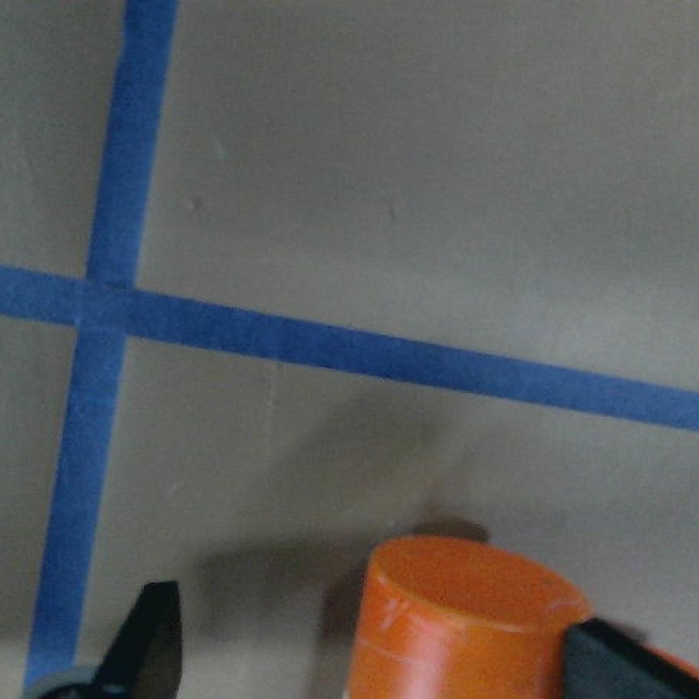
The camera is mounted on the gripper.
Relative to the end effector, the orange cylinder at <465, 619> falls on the right.
